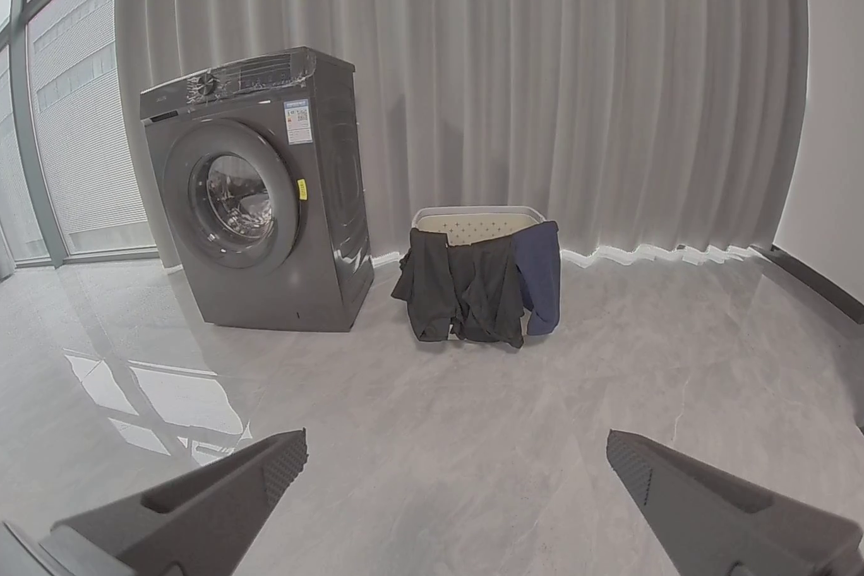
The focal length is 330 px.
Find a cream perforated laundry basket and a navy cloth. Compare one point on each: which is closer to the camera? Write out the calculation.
Cream perforated laundry basket: at (467, 224), depth ≈ 106.9 cm
Navy cloth: at (538, 254), depth ≈ 80.8 cm
Compare the depths: 80.8 < 106.9
Closer: navy cloth
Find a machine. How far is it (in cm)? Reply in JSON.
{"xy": [252, 143], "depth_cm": 75.3}
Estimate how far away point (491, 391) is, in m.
0.811
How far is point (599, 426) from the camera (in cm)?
68.6
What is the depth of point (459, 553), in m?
0.461
